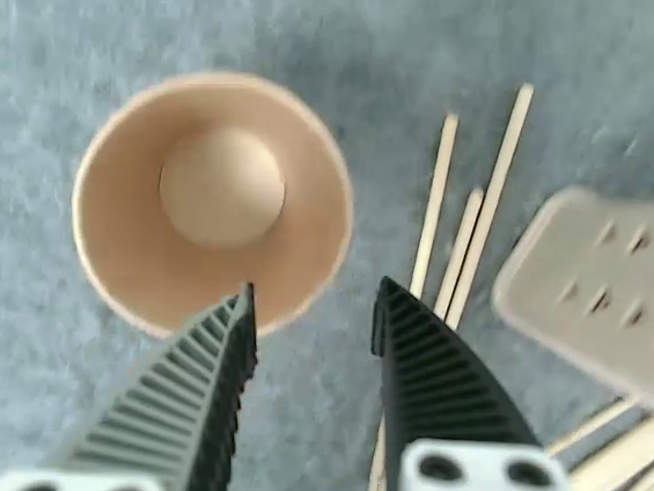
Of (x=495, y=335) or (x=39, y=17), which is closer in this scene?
(x=39, y=17)

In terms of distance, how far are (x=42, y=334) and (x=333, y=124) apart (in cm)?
15.6

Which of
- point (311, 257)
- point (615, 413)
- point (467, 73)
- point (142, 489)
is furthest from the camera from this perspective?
point (615, 413)

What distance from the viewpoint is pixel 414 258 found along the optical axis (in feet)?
0.80

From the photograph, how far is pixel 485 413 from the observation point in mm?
90

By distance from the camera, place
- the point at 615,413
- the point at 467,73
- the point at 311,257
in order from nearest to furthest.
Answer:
the point at 311,257 < the point at 467,73 < the point at 615,413

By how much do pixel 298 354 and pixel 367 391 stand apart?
0.126 ft

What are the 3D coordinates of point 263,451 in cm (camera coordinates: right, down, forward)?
(-3.0, 9.7, 24.8)

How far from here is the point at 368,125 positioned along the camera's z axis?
9.06 inches

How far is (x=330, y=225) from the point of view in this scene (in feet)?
0.54

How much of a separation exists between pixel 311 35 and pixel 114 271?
13.4 centimetres

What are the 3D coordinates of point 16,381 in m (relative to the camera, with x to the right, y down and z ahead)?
(-0.135, 0.059, 0.225)

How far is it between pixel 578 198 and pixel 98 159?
8.29 inches

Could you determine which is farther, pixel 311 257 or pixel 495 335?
pixel 495 335

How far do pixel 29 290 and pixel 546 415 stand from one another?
0.25 metres

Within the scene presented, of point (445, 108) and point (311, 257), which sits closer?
point (311, 257)

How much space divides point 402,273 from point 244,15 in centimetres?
13.1

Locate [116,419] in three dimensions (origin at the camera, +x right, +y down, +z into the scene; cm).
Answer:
(-3.5, 2.9, 8.6)

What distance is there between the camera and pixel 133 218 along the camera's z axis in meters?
0.17

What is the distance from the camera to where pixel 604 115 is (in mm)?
247

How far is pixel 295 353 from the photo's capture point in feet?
0.79

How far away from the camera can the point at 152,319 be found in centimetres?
14.0

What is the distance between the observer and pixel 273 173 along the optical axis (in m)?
0.22
